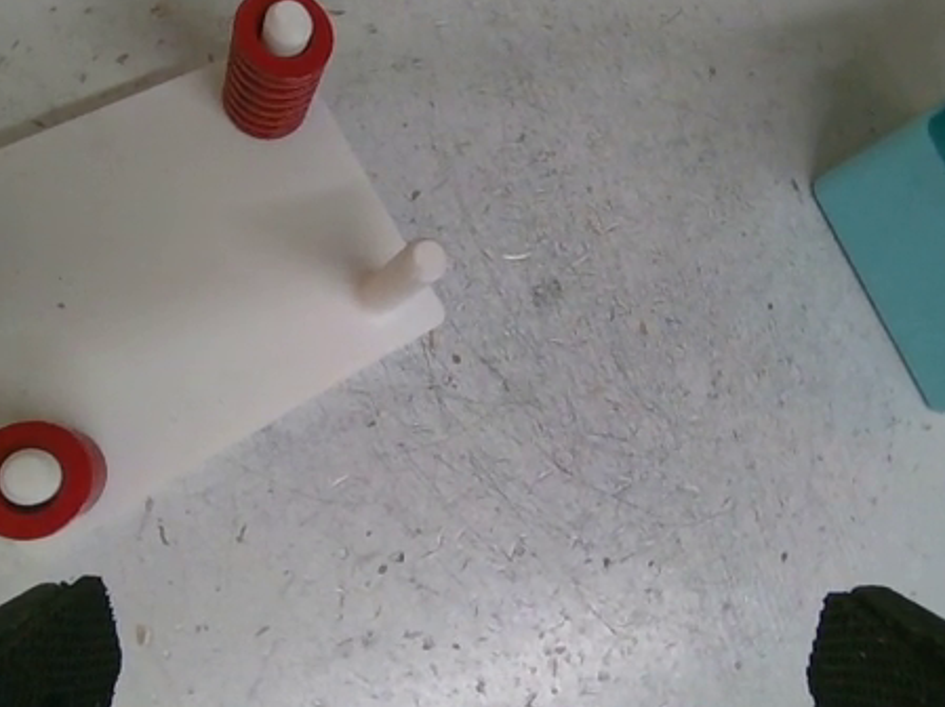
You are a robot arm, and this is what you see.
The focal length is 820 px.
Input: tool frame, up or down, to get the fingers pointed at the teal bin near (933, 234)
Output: down
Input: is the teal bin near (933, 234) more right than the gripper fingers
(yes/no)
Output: Yes
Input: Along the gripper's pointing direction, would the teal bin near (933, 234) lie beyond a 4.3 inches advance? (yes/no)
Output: Yes
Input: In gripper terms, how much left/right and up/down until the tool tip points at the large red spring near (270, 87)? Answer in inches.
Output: left: 2.5, up: 1.4
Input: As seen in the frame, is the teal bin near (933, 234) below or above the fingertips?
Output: Above
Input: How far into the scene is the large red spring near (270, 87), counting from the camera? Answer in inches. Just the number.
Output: 9.8
